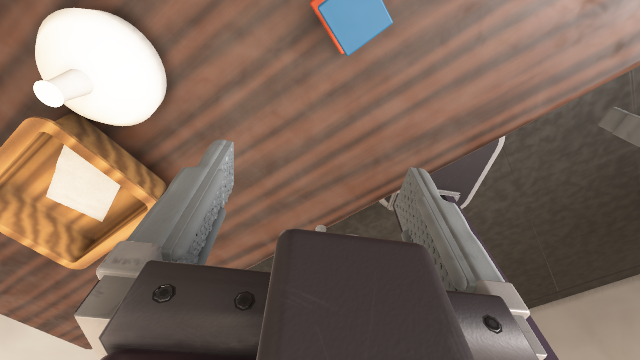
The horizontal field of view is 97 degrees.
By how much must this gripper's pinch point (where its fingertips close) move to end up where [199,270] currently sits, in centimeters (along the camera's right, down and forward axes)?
(-3.0, 2.5, -8.9)

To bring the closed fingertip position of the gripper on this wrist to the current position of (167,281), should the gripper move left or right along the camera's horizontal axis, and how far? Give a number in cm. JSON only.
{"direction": "left", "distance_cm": 3.5}

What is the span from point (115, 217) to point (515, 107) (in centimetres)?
66.5

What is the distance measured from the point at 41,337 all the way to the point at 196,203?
153.9 centimetres

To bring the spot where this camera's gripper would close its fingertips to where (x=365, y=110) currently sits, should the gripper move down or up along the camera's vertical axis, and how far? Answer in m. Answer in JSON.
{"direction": "up", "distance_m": 0.095}

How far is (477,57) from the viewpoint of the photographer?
35.6cm

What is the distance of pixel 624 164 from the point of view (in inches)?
52.63

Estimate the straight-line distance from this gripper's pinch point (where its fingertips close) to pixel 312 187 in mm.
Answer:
311

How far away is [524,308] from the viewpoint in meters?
0.086

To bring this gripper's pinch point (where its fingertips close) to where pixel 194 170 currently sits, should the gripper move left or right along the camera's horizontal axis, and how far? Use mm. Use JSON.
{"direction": "left", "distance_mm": 53}

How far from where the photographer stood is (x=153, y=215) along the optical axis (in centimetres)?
9.4

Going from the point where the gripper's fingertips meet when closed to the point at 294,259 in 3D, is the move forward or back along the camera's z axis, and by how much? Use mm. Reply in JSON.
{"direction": "back", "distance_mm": 109}

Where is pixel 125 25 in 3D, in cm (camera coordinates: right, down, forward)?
(-22.1, -17.5, 32.0)

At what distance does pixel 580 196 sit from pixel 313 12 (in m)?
1.768

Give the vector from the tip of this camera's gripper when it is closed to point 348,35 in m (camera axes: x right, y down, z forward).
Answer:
(0.027, -0.136, 0.112)

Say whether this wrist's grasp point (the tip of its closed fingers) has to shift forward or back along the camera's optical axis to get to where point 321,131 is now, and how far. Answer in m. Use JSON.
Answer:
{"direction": "forward", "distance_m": 0.253}

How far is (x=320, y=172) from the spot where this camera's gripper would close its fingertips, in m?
0.294

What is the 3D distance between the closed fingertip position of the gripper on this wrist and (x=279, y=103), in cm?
25.8

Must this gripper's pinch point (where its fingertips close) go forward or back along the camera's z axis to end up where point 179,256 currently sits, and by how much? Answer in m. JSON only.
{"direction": "back", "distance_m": 0.072}

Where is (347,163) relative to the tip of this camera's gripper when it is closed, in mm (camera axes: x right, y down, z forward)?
(43, -23, 284)
